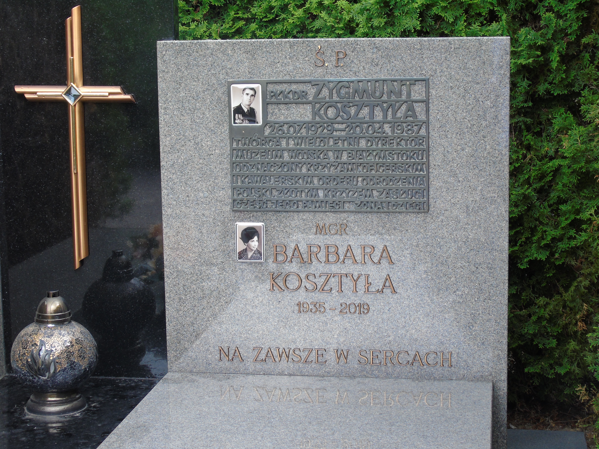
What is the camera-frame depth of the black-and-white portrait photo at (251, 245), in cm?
333.9
